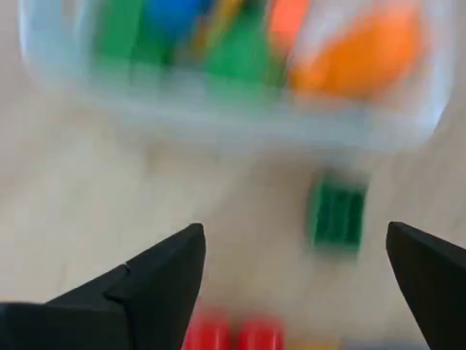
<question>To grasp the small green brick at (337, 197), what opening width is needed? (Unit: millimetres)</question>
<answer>around 34 mm</answer>
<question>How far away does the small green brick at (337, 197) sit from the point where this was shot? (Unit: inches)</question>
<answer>around 7.8 in</answer>
